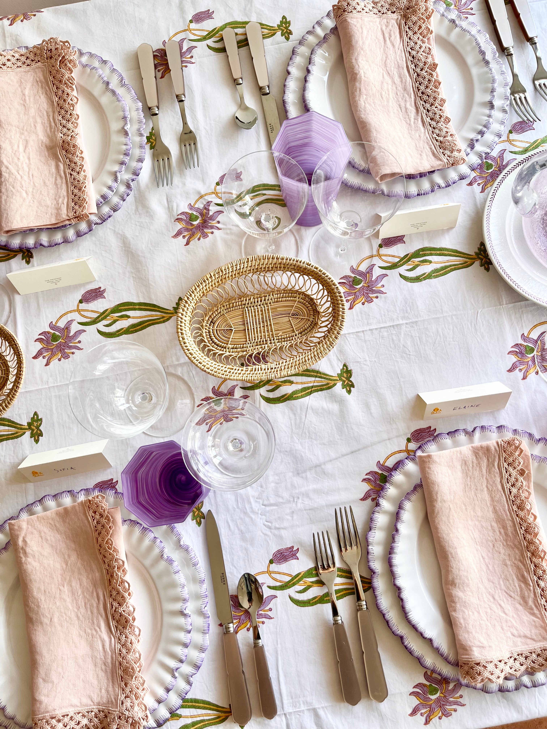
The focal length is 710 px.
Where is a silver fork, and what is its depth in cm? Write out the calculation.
Pixel: (363, 612)
Edge pixels: (344, 507), (379, 703)
Span in the image = √((379 − 344)² + (703 − 507)²) = 199 px
True span ≈ 21.1 cm
Distance from the camera = focal length × true span / span in the image = 710 × 21.1 / 199 = 75.3 cm
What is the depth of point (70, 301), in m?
0.85
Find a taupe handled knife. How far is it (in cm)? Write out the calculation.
Pixel: (262, 78)
Edge pixels: (252, 21), (274, 141)
Span in the image = √((274 − 252)² + (141 − 21)²) = 122 px
True span ≈ 15.1 cm
Distance from the camera = focal length × true span / span in the image = 710 × 15.1 / 122 = 87.9 cm
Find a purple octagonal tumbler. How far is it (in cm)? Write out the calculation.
Pixel: (309, 149)
Edge pixels: (306, 225), (311, 111)
Span in the image = √((311 − 306)² + (225 − 111)²) = 114 px
True span ≈ 12.9 cm
Distance from the camera = focal length × true span / span in the image = 710 × 12.9 / 114 = 80.3 cm
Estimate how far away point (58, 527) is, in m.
0.77
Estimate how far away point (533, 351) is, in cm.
82.1
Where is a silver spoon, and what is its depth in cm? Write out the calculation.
Pixel: (261, 663)
Edge pixels: (246, 572), (270, 718)
Span in the image = √((270 − 246)² + (718 − 572)²) = 148 px
True span ≈ 15.9 cm
Distance from the camera = focal length × true span / span in the image = 710 × 15.9 / 148 = 76.3 cm
